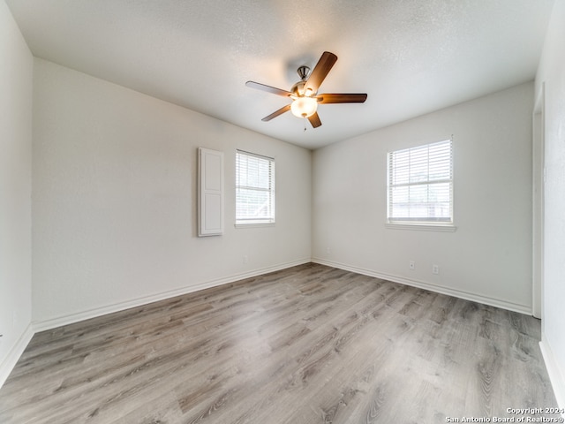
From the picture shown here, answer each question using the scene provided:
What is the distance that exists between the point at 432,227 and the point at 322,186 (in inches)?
84.5

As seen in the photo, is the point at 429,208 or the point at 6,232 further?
the point at 429,208

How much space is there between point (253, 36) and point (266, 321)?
2.65 metres

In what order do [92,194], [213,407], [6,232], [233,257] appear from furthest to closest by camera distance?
[233,257]
[92,194]
[6,232]
[213,407]

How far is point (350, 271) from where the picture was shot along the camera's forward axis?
3.99m

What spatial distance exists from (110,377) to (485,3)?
3706mm

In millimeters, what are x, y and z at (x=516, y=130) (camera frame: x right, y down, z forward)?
(2698, -940, 2428)

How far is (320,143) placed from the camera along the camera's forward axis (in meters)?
4.37

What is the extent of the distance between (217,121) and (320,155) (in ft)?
7.47

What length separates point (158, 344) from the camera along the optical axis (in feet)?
5.98

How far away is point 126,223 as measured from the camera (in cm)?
250

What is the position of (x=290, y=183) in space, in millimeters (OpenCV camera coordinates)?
(176, -601, 4418)

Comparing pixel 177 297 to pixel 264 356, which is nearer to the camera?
pixel 264 356

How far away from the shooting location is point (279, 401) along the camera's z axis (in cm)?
128

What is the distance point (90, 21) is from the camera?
1.64 metres

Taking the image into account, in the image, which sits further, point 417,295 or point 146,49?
point 417,295

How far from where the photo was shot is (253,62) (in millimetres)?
2055

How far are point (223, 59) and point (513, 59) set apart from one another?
9.08ft

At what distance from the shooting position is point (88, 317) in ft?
7.38

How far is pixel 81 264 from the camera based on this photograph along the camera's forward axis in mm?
2238

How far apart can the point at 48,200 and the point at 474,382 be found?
12.6ft

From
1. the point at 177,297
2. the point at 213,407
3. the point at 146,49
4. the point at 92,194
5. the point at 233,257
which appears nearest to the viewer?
the point at 213,407

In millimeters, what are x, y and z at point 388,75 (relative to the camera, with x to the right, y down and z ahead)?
(1136, -1456, 2252)
